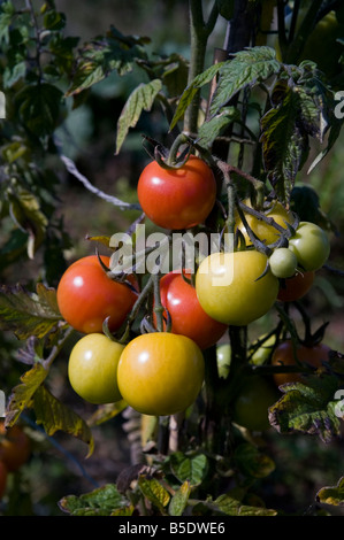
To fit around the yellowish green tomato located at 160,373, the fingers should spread 2.6 inches.
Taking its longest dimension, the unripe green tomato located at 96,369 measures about 2.2 inches.
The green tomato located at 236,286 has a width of 2.4 inches.
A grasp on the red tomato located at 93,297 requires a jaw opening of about 2.5 inches.
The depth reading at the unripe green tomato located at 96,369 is 27.1 inches.
